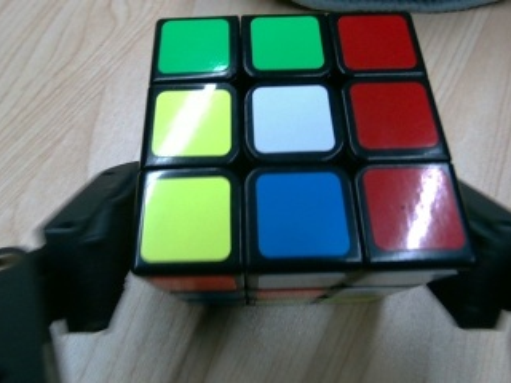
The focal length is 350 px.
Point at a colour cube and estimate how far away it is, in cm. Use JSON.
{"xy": [299, 209], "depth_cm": 6.0}
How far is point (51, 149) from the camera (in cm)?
12.8
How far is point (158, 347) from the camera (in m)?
0.101
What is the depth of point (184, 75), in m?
0.071
